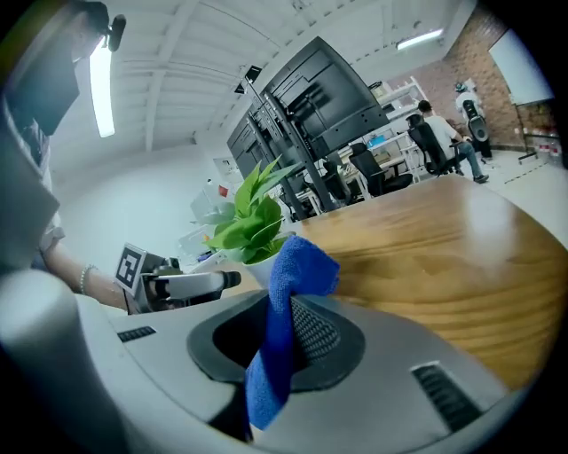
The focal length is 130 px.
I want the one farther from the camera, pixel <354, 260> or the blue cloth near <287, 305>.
My answer is pixel <354, 260>.

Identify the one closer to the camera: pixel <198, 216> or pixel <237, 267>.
pixel <237, 267>

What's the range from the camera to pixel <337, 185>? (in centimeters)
Looks like 166.6 cm.

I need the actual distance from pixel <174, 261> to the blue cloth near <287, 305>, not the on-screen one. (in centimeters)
Estimated: 22.6 cm.

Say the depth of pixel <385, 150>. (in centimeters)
That's 228.3 cm.

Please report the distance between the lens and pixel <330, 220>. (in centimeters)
46.1 cm from the camera.

